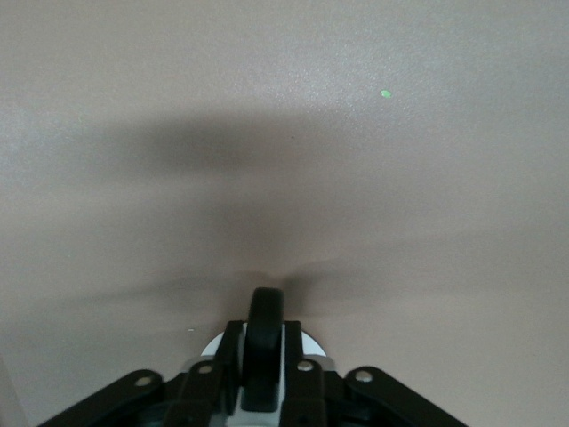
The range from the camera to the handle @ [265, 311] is 0.157 m.
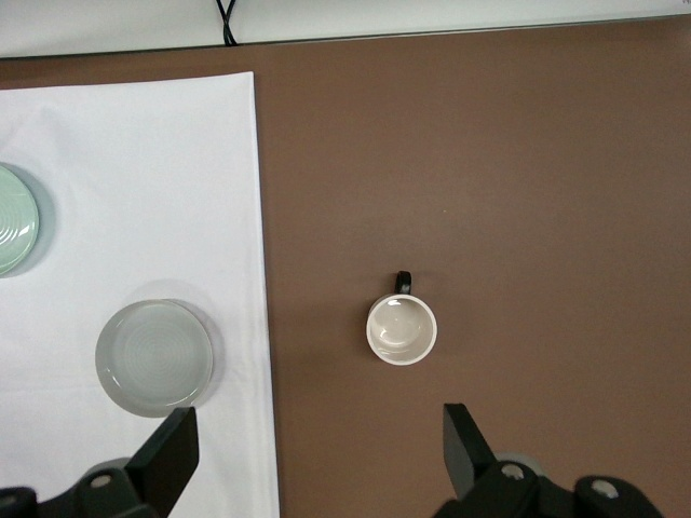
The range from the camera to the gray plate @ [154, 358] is 0.654 m.
